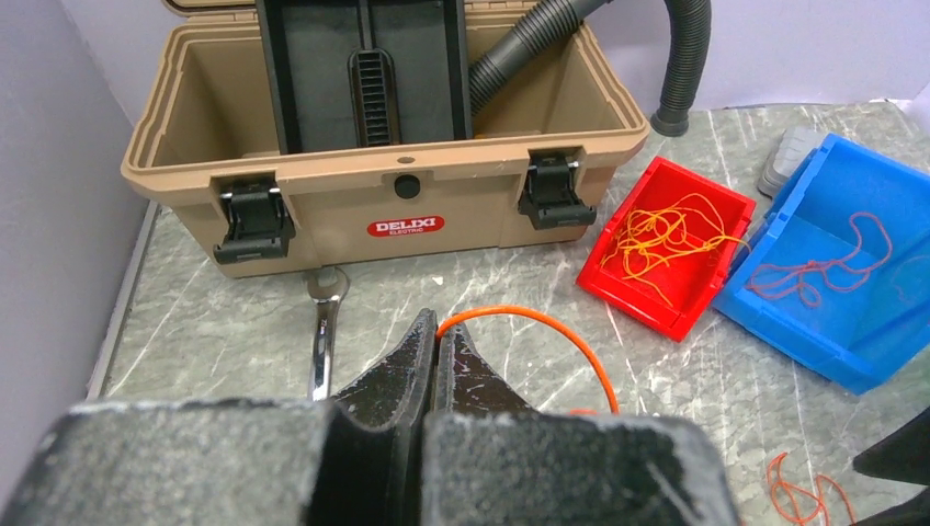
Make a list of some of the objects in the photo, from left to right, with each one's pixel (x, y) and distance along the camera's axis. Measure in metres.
1. tan toolbox: [203, 147]; 0.487 m
2. black plastic tray: [310, 45]; 0.499 m
3. silver wrench: [327, 287]; 0.511 m
4. black corrugated hose: [549, 21]; 0.502 m
5. yellow string: [644, 229]; 0.565 m
6. red plastic bin: [690, 283]; 0.535 m
7. red string: [794, 281]; 0.543 m
8. blue plastic bin: [858, 340]; 0.486 m

